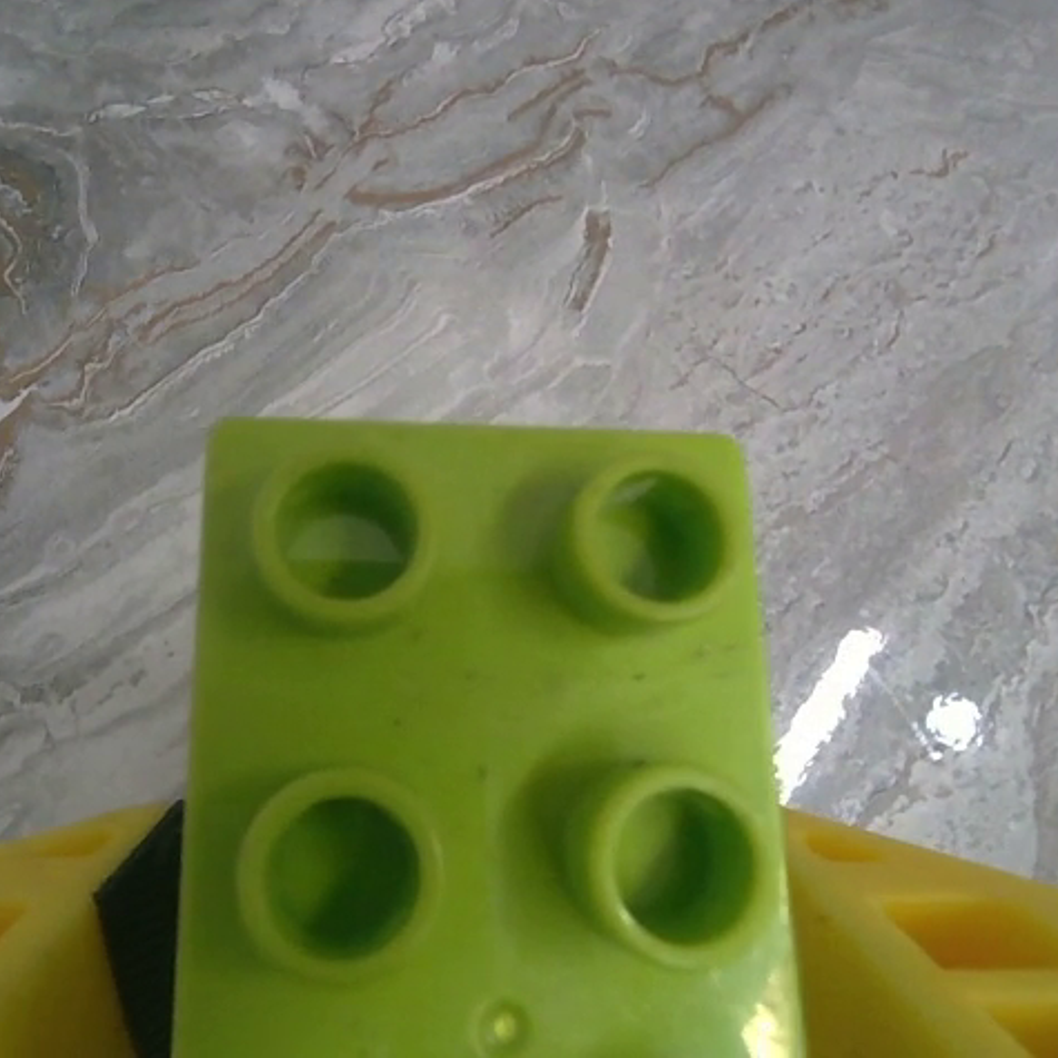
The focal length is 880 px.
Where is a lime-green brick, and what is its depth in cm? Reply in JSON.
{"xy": [484, 823], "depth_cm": 5.6}
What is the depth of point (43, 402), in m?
0.154
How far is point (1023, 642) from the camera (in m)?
0.168
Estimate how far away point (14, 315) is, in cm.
15.8
